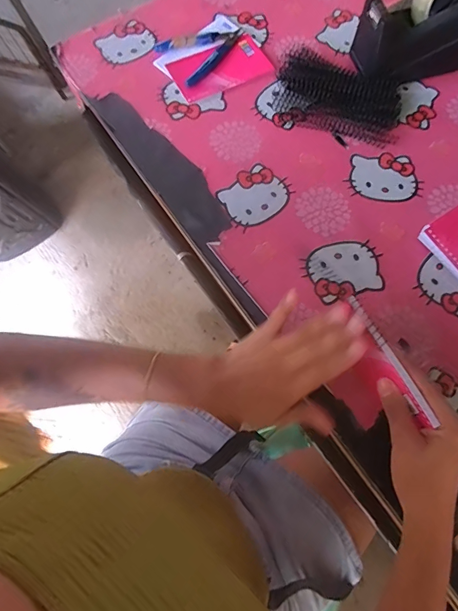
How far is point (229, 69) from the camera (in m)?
0.558
